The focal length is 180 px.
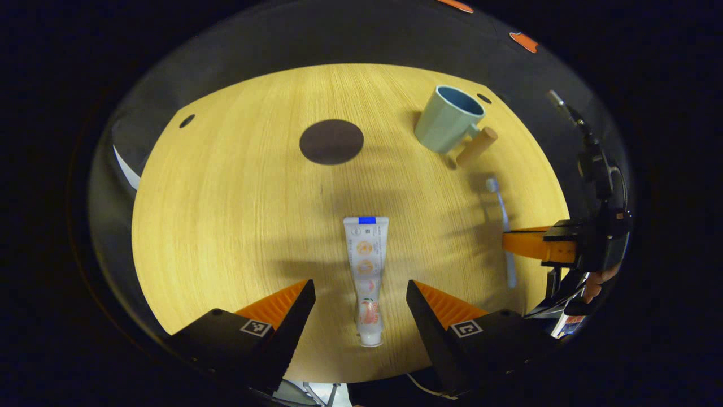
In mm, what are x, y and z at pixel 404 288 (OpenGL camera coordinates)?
(45, -98, -165)

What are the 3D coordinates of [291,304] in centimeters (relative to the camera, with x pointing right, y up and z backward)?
(-4.7, -7.7, -9.8)

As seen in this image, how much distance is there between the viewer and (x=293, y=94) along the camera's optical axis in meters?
0.23

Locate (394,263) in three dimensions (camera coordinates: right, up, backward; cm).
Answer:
(3.4, -6.7, -17.2)

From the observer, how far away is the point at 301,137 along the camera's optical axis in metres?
0.21

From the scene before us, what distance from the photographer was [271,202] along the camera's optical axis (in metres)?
0.18

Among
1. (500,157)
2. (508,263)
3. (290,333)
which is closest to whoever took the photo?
(290,333)

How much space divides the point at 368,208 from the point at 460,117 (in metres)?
0.15

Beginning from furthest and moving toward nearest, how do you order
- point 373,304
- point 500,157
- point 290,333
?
point 500,157, point 373,304, point 290,333

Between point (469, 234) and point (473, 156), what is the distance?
104 mm

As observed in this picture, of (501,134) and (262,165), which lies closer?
(262,165)

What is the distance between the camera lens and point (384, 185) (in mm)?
197

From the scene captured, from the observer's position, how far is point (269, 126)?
0.693 feet

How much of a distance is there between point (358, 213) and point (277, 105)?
0.24 meters

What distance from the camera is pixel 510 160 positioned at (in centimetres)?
23.2

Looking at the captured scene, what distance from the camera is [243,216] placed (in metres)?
0.17

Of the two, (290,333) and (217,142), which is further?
(217,142)

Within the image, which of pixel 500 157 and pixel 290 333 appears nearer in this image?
pixel 290 333

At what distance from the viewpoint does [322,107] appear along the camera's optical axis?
0.23 m

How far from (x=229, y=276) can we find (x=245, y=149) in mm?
187

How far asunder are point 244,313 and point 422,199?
0.674 feet

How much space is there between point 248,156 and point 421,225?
0.24 m

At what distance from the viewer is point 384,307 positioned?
15.7 centimetres
